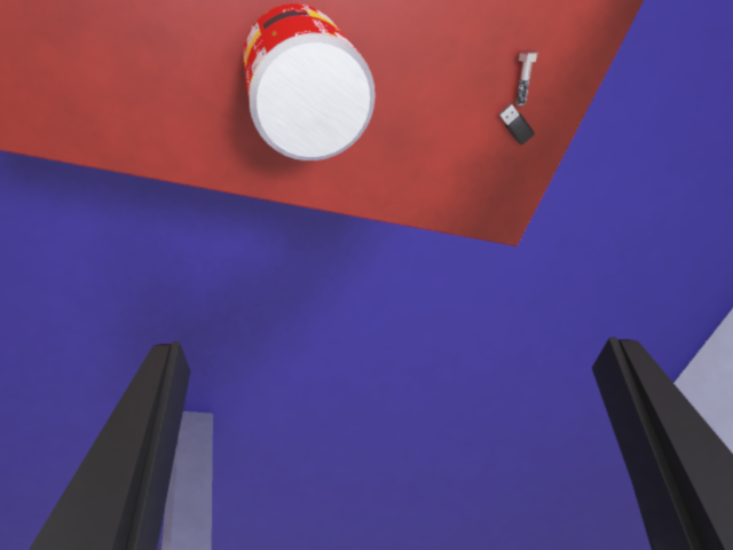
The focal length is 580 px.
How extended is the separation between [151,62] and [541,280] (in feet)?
4.099

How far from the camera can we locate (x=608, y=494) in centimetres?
212.4

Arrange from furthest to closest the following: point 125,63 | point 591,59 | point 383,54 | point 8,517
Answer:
point 8,517
point 591,59
point 383,54
point 125,63

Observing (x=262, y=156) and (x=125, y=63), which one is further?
(x=262, y=156)

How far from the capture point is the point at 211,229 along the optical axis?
1.212 metres

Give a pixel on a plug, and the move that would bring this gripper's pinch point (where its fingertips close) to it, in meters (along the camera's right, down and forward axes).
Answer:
(517, 124), offset (0.118, -0.139, 0.365)

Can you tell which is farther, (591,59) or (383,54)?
(591,59)

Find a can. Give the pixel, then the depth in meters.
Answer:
(306, 84), 0.324 meters

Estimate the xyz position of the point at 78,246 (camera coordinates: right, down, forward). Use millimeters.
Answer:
(-604, -59, 1167)

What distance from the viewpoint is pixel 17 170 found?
1055 mm

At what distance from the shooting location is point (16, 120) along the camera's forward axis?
401 mm

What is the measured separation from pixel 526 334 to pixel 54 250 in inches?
46.46

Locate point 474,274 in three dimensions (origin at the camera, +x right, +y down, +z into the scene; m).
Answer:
(0.263, -0.002, 1.433)

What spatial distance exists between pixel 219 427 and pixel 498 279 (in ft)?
2.754

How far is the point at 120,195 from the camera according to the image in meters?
1.127

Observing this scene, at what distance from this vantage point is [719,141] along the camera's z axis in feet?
4.484

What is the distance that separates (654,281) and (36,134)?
5.050 ft

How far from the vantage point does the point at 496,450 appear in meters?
1.849

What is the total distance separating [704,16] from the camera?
1190mm

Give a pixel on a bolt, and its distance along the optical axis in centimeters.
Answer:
(525, 75), 45.7 centimeters
